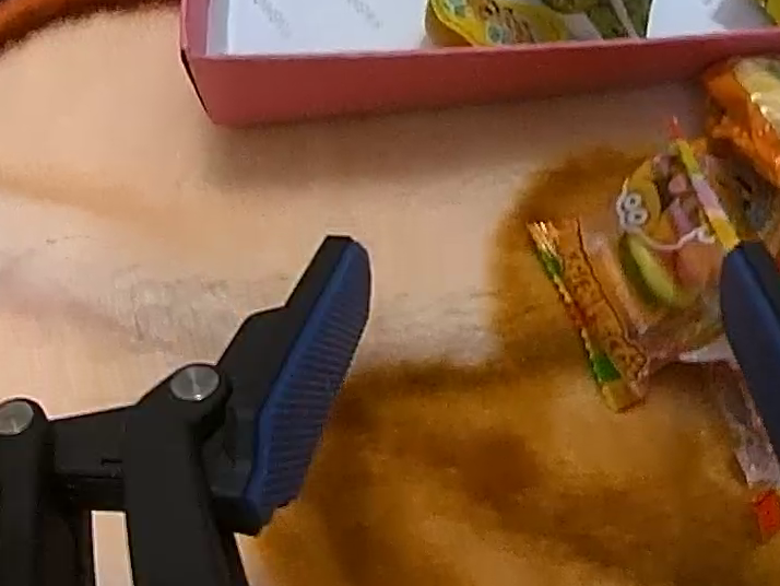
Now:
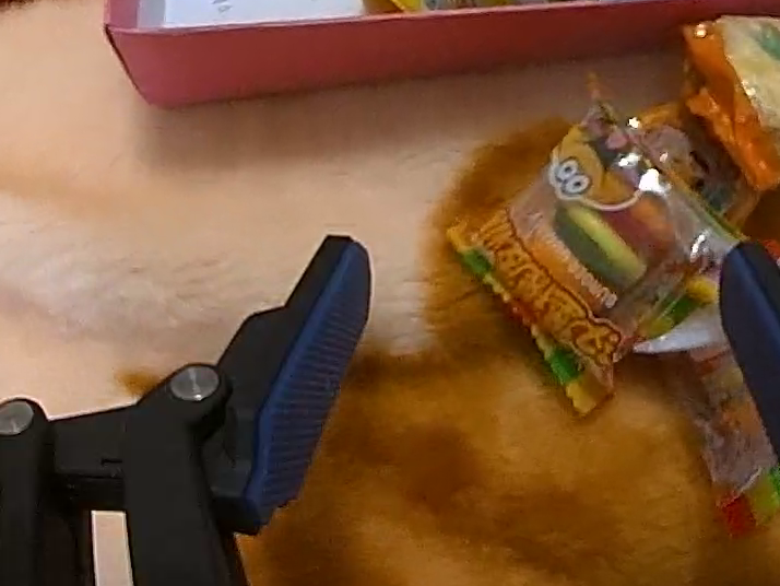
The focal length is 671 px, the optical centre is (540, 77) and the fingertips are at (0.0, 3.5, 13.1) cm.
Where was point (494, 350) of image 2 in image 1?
[553, 359]
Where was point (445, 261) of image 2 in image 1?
[509, 278]
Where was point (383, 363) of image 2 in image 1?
[447, 372]
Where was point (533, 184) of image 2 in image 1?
[591, 209]
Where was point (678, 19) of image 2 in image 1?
[721, 55]
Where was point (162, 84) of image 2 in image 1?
[233, 108]
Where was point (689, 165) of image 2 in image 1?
[736, 188]
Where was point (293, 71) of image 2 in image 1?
[363, 99]
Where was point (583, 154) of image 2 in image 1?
[647, 190]
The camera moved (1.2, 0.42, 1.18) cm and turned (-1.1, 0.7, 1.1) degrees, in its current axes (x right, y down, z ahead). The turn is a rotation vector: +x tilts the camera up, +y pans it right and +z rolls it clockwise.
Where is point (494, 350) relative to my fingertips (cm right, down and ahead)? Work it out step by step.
Match in image 1: (553, 359)
Lens distortion: noticeable, but triangulation still works here
Corrected for the turn = (553, 359) rotated by (1.1, -0.7, -1.1) degrees = (550, 344)
Parallax in x = 550 - 494 = 56 px
Pixels from centre = 550 - 540 = 10 px
Depth = (focal length · move right - pixels from centre · move ahead) / parallax = (671 · 1.2 - 10 · 1.18) / 56 = (805.2 - 11.8) / 56 = 793.4 / 56 = 14.2 cm
Right of the camera ≈ -1.0 cm
Down from the camera ≈ 6.1 cm
From the fingertips = (right, down, depth) - fingertips = (-1.0, 6.1, 14.2) - (0.0, 3.5, 13.1) = (-1.0, 2.6, 1.1) cm
Between the fingers? no
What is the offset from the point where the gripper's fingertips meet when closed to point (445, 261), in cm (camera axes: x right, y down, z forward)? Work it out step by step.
Match in image 1: (509, 278)
Lens distortion: small
Corrected for the turn = (509, 278) rotated by (1.1, -0.7, -1.1) degrees = (505, 265)
Parallax in x = 505 - 445 = 60 px
Pixels from centre = 505 - 540 = -35 px
Depth = (focal length · move right - pixels from centre · move ahead) / parallax = (671 · 1.2 - (-35) · 1.18) / 60 = (805.2 - (-41.3)) / 60 = 846.5 / 60 = 14.1 cm
Right of the camera ≈ -2.1 cm
Down from the camera ≈ 4.0 cm
From the fingertips = (right, down, depth) - fingertips = (-2.1, 4.0, 14.1) - (0.0, 3.5, 13.1) = (-2.1, 0.5, 1.0) cm
Between the fingers? maybe
